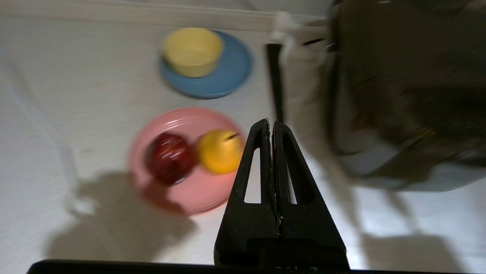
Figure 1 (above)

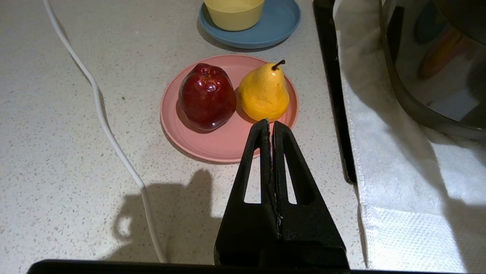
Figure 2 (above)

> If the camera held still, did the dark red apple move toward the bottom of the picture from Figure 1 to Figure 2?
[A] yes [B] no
[B]
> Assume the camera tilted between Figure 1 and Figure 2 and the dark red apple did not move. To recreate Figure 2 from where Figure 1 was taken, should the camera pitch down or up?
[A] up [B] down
[B]
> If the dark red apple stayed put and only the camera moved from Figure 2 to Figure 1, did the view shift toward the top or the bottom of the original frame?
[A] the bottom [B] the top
[B]
